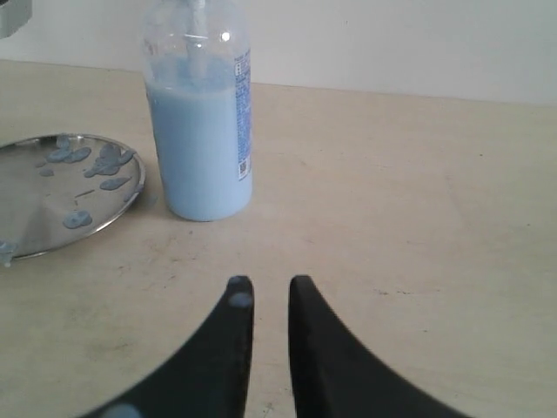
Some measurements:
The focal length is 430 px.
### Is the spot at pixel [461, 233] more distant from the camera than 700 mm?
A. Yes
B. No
B

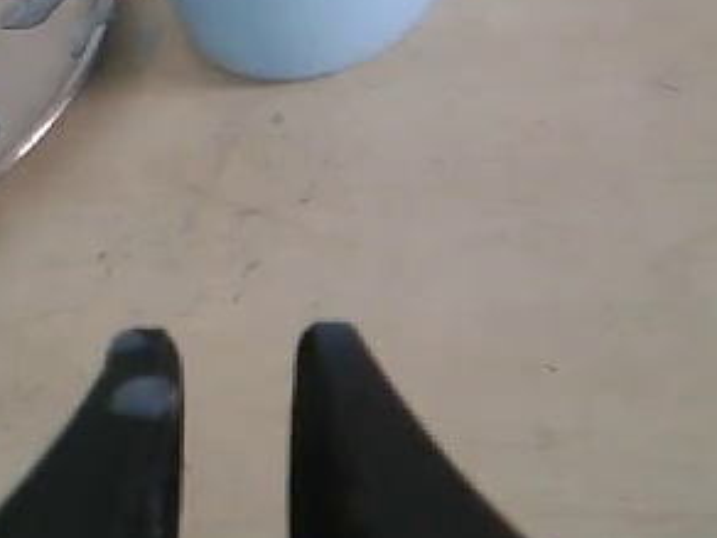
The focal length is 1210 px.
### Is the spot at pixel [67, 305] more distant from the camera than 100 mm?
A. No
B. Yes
B

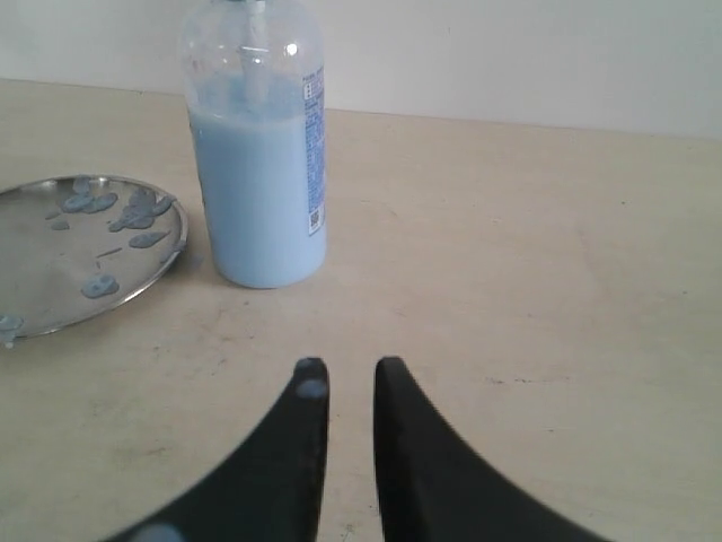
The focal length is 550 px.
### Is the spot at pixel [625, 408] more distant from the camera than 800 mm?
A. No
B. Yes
A

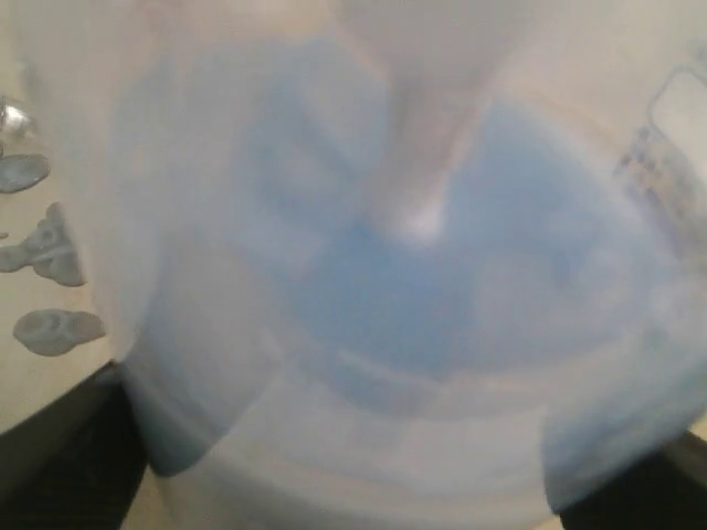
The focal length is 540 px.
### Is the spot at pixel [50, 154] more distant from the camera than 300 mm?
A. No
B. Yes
A

